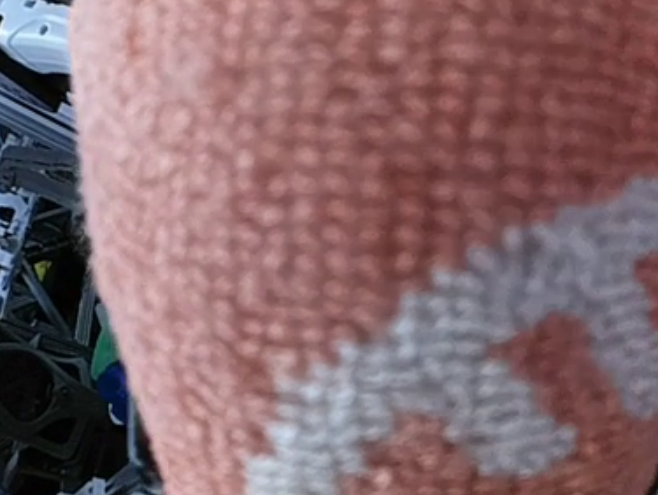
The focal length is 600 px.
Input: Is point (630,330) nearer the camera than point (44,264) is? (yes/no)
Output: yes
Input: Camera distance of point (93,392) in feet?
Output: 7.7 ft
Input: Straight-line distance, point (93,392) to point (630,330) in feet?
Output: 8.5 ft
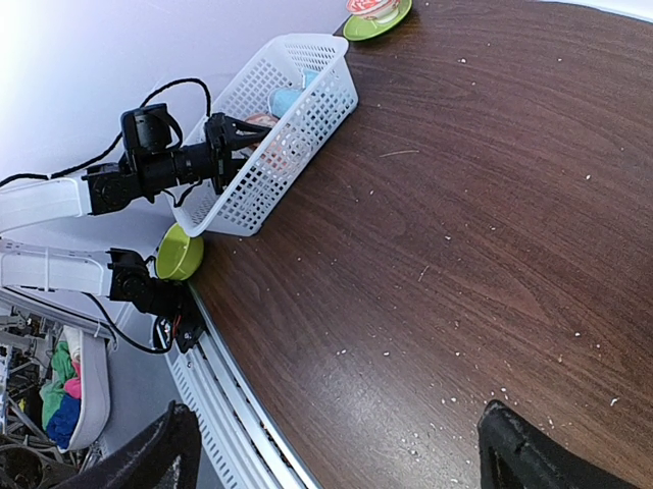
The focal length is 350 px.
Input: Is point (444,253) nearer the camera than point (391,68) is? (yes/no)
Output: yes
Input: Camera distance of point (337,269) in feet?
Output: 1.3 ft
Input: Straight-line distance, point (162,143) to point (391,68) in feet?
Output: 1.2 ft
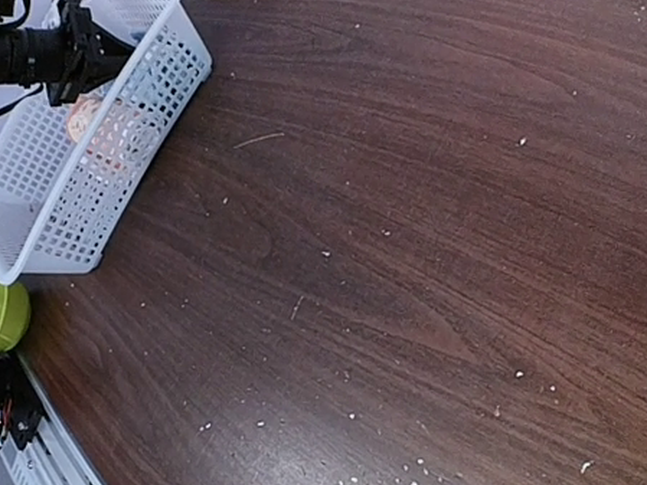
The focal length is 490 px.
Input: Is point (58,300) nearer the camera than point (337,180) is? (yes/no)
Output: no
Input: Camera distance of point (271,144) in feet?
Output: 1.4 ft
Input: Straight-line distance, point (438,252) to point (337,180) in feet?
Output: 0.3 ft
